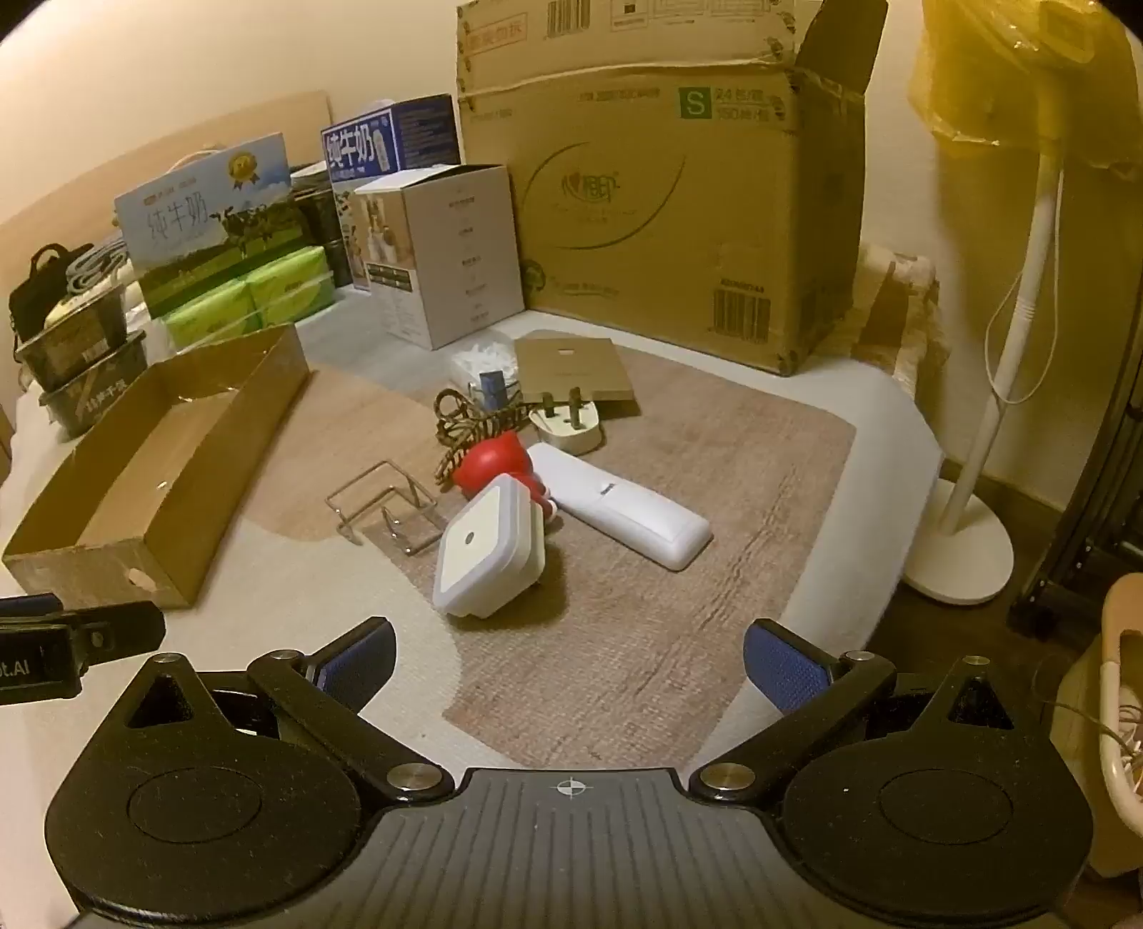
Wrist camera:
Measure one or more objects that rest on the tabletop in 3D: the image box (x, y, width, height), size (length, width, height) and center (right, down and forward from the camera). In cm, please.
- white plastic container: [433, 475, 112, 143], [6.0, 5.6, 5.4], [-4.2, 4.9, 27.5] cm

